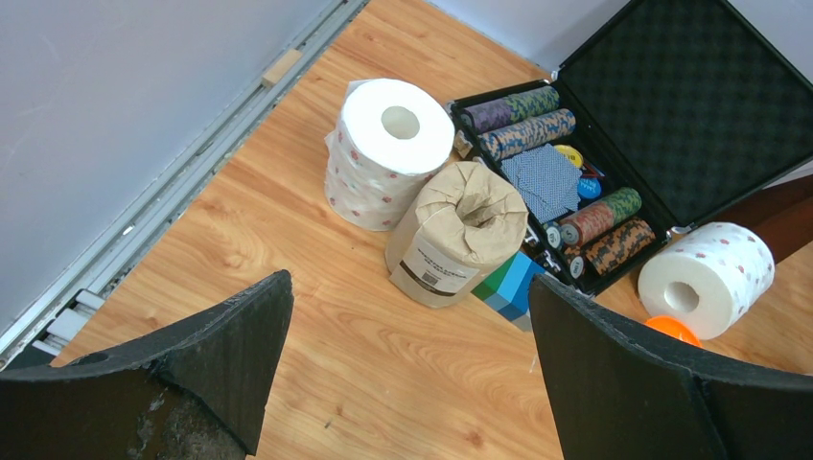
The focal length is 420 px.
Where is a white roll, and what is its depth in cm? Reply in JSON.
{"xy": [390, 139], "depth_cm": 37.0}
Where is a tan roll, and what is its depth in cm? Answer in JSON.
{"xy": [458, 234], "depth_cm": 34.5}
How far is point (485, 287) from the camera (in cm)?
43.9
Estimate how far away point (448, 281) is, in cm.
37.1
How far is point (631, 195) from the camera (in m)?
0.55
